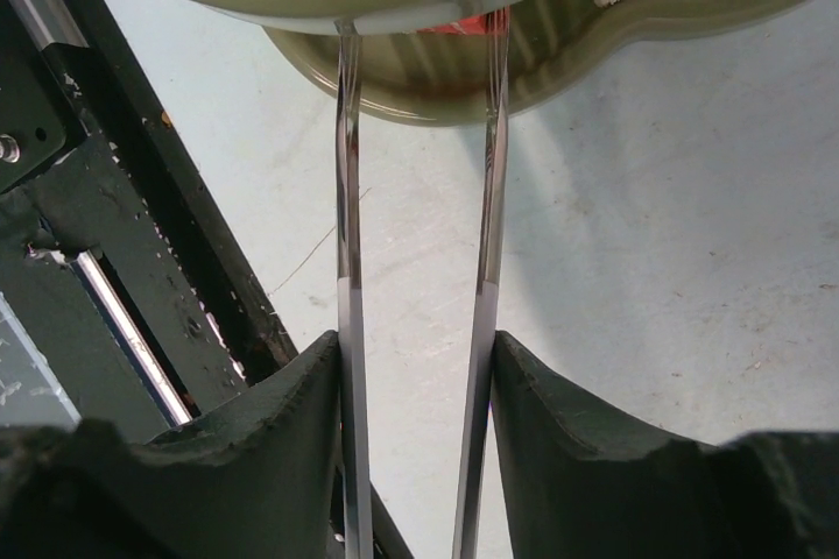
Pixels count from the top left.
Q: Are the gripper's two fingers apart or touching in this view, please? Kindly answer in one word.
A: Apart
Q: Need to know: does aligning with the black base rail @ 94,234 require a leftward move of the jaws? Write 1 for yes and 0 for no.
A: 1
Q: Along the approach vector, what's the offset from the TCP to the black base rail @ 94,234? [cm]
A: 10.0 cm in the pointing direction.
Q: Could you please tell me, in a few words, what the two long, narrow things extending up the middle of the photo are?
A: The gripper's fingers
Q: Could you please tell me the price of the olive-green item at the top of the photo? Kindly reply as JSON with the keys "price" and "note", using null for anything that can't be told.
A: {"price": null, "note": "The price can't be told from this photo."}
Q: Is the spot @ 526,70 less than 20 cm away from the gripper tips or not? Write 1 for yes and 0 for no.
A: 1
